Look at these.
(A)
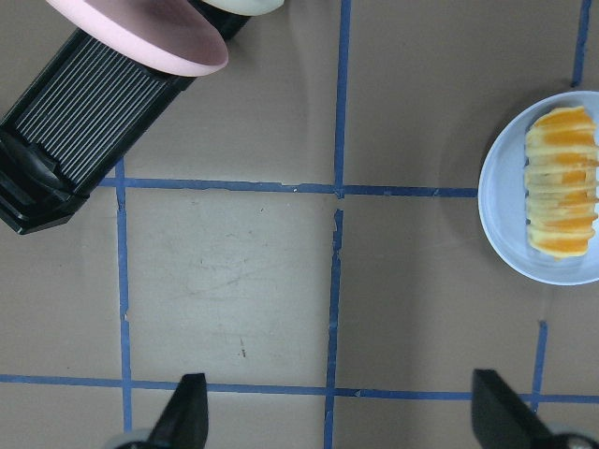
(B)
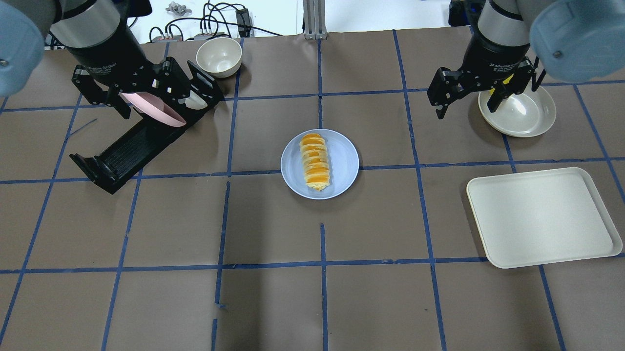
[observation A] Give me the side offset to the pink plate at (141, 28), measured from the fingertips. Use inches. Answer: Left 5.0 in.
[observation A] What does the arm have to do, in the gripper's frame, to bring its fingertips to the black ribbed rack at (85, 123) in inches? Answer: Left 9.2 in, up 5.2 in, forward 11.8 in.
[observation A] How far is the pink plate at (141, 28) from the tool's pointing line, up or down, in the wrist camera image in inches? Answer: Up 7.2 in.
